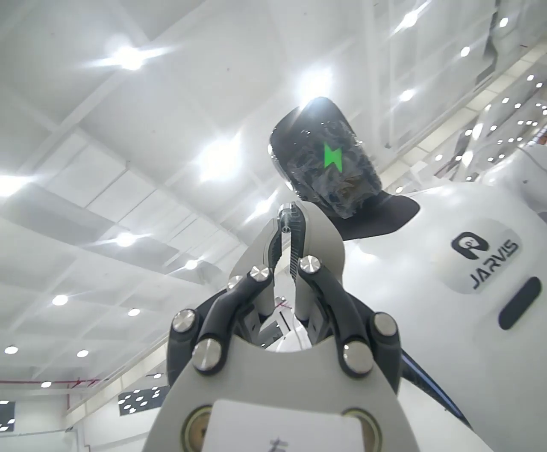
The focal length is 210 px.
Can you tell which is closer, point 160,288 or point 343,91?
point 343,91

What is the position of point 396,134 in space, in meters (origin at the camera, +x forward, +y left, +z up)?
(4.742, -2.651, 1.919)

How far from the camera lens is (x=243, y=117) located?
339.9 cm

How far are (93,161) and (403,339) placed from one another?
4518 mm

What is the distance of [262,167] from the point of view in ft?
13.568

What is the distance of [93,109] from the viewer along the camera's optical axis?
2691 millimetres

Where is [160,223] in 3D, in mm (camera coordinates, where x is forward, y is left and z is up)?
(4185, 2569, -137)

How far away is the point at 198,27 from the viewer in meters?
2.443

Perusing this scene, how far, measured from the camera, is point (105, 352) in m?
5.334

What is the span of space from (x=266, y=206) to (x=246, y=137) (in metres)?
1.706

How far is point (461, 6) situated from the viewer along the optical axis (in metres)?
3.069

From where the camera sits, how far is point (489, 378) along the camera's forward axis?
191mm

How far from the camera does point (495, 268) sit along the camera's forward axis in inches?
8.03

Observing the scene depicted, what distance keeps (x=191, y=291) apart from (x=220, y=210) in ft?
8.967

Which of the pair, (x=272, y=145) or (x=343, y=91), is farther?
(x=343, y=91)

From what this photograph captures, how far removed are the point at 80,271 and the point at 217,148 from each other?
3.979 m

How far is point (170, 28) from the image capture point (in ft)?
7.732

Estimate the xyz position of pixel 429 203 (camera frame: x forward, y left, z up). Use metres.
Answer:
(0.306, -0.220, 0.020)

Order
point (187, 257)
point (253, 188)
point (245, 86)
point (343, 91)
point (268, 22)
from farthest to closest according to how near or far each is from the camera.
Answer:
1. point (187, 257)
2. point (253, 188)
3. point (343, 91)
4. point (245, 86)
5. point (268, 22)

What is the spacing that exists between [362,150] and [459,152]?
535.5 cm

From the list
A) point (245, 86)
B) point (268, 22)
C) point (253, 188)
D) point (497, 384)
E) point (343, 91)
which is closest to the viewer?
point (497, 384)

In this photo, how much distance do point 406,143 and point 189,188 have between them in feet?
16.753

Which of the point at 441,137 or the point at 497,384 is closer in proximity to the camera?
the point at 497,384
